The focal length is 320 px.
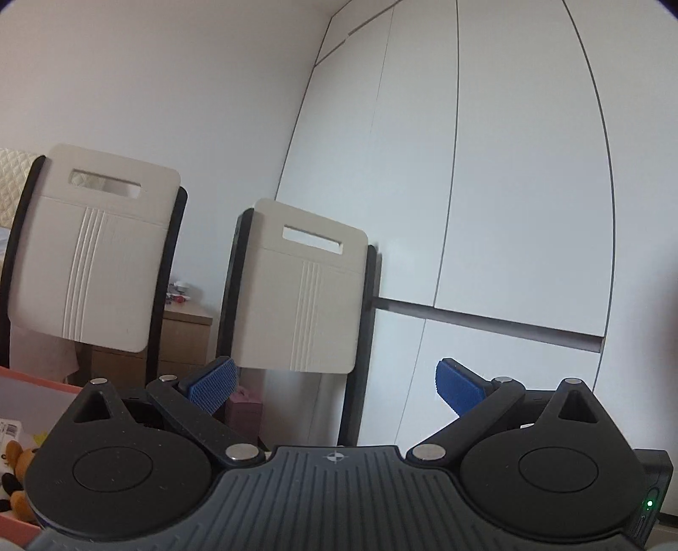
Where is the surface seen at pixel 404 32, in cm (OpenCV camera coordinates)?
(24.7, -90.3, 85.2)

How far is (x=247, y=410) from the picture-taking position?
1.127 meters

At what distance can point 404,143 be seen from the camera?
0.760m

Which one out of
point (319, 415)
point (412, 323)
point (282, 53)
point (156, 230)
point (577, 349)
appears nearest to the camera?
point (577, 349)

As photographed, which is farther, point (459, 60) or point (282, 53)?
point (282, 53)

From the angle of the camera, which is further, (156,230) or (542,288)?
(156,230)

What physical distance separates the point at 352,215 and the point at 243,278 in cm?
44.3

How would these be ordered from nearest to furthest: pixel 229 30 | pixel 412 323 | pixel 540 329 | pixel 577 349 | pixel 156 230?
pixel 577 349
pixel 540 329
pixel 156 230
pixel 412 323
pixel 229 30

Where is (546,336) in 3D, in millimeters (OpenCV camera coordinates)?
(318, 79, 399)

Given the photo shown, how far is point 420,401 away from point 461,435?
55.0 cm

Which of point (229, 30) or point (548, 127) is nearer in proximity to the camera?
point (548, 127)

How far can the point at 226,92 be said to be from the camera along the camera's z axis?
4.195 feet

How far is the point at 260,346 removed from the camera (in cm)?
57.4

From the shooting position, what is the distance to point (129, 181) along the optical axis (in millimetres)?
449

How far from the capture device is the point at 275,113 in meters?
1.430

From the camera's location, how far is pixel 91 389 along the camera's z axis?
2.94 inches

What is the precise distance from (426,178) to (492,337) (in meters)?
0.393

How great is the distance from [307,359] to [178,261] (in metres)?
0.911

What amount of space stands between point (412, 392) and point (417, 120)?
2.167 feet

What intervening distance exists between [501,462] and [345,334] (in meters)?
0.636

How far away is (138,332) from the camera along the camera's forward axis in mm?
450

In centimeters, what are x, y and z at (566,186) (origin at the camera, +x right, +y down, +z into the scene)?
(37.8, -15.9, 40.0)

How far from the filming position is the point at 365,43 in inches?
42.19
